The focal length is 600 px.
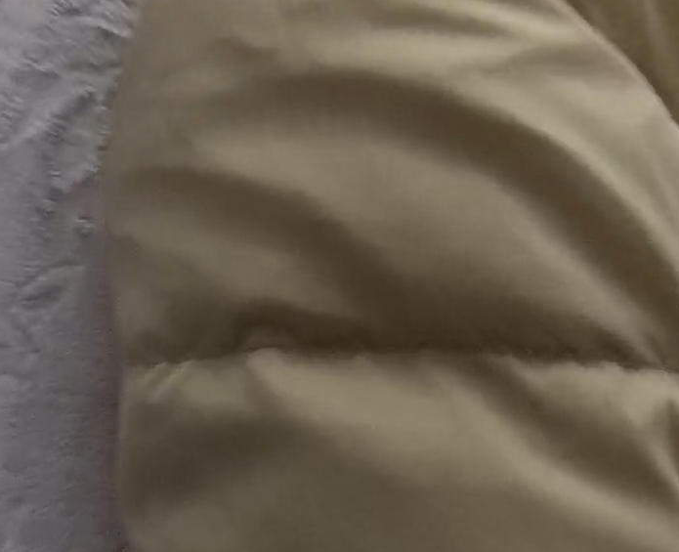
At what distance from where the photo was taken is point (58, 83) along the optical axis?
0.408 ft

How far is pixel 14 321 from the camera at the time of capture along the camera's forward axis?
4.70 inches

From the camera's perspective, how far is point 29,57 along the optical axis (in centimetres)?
11.8

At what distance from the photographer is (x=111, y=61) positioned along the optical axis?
0.134 meters

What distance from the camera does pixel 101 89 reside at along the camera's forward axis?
0.132m

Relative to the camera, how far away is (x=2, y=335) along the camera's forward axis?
118mm

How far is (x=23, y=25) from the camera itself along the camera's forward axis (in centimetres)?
11.6
